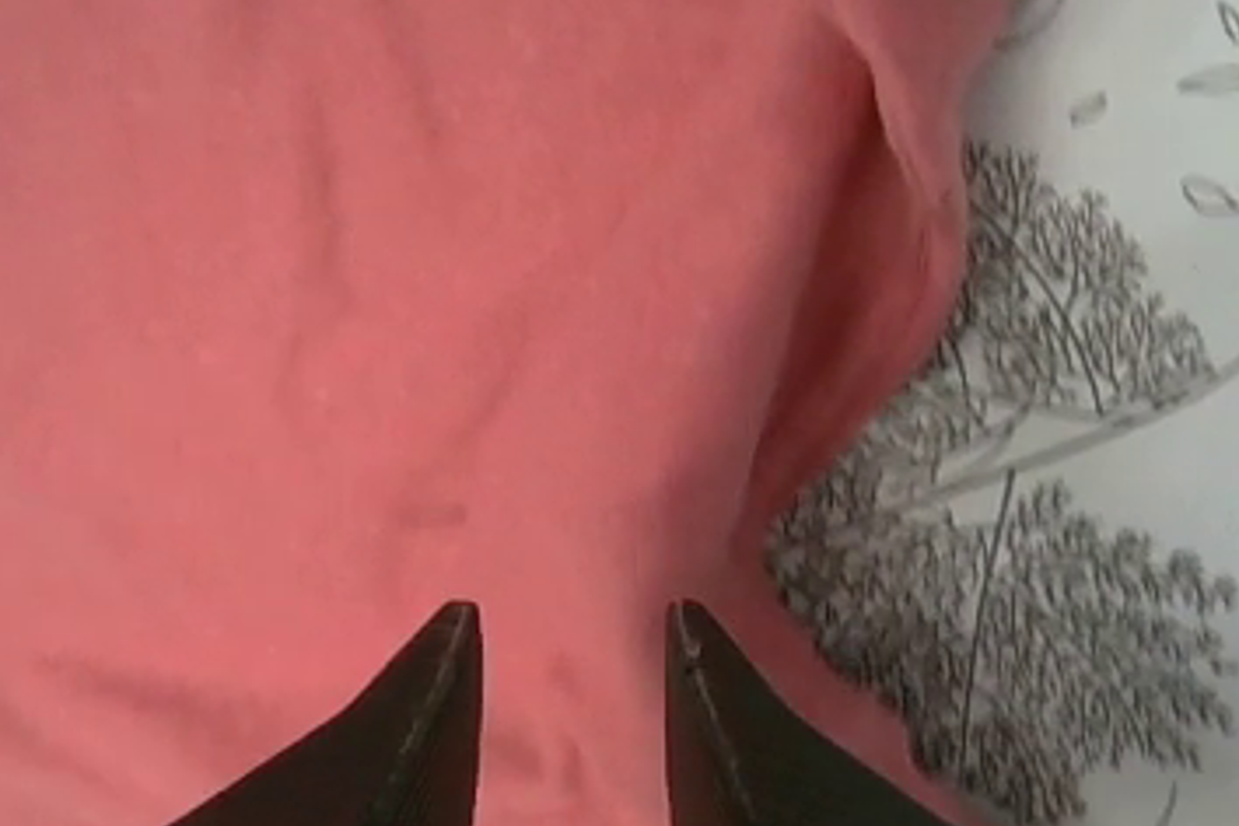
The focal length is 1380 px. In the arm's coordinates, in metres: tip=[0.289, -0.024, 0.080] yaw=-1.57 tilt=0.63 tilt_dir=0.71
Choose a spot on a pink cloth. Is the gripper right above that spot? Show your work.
Pink cloth: pixel (180, 141)
Where the gripper would land: (719, 469)
Offset right in the image ~ -0.107 m
Offset up in the image ~ 0.032 m
Image right, in the arm's axes = (cos(yaw), sin(yaw)) = (cos(-1.57), sin(-1.57)) = (0.001, -1.000)
Image up, in the arm's axes = (-sin(yaw), cos(yaw)) = (1.000, 0.001)
Move = offset right * image right + offset up * image up = -0.107 * (0.001, -1.000) + 0.032 * (1.000, 0.001) = (0.032, 0.107) m
Target = tip + move = (0.289, -0.024) + (0.032, 0.107) = (0.321, 0.083) m
Distance to move = sqrt(0.032**2 + 0.107**2) = 0.112 m
Lined up (within 0.02 m)? 0.112 >= 0.02, so no
